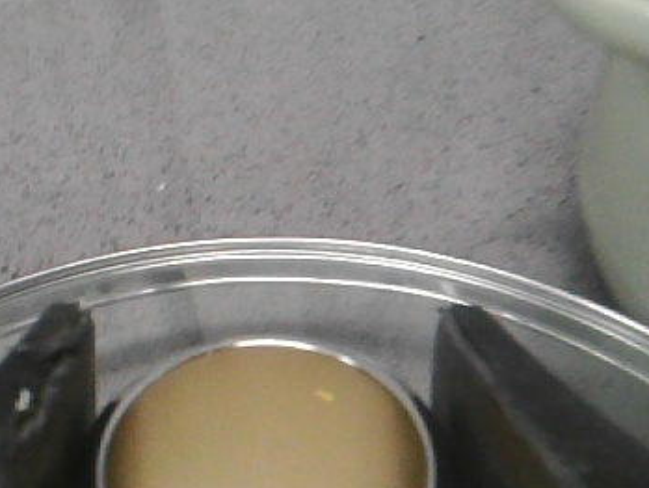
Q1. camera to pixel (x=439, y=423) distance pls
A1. About 0.110 m from the camera.

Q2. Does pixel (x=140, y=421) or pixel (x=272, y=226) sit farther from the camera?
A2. Pixel (x=272, y=226), by depth.

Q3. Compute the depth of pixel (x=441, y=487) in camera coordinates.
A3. 0.102 m.

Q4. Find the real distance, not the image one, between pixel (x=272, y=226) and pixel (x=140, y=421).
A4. Best guess: 0.225 m.

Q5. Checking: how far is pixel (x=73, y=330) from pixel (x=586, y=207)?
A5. My estimate is 0.192 m.

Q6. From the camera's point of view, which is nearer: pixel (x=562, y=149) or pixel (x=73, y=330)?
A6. Pixel (x=73, y=330) is in front.

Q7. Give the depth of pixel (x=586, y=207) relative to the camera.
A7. Around 0.263 m.

